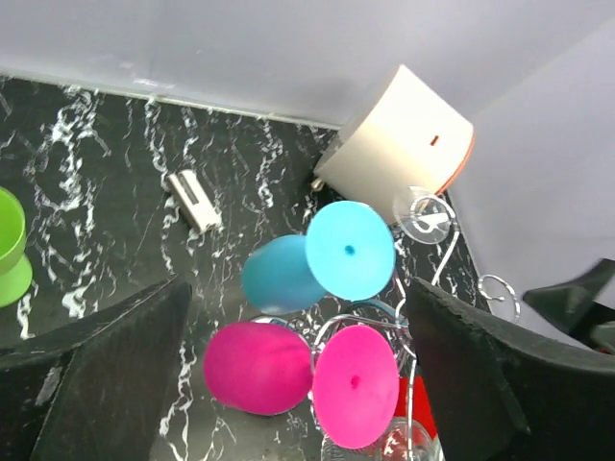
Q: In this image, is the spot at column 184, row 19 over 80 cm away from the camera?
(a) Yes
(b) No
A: (b) No
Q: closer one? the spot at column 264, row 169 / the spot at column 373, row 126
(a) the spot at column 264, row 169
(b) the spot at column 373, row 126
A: (b) the spot at column 373, row 126
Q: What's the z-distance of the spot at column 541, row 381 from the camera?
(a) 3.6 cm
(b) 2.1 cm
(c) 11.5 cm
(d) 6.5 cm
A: (d) 6.5 cm
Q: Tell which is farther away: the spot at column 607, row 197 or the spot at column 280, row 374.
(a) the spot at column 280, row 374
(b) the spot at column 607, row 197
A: (b) the spot at column 607, row 197
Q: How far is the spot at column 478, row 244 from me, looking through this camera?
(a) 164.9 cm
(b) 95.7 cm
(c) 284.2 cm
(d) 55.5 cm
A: (b) 95.7 cm
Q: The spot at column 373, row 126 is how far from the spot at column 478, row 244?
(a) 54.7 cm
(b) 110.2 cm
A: (a) 54.7 cm
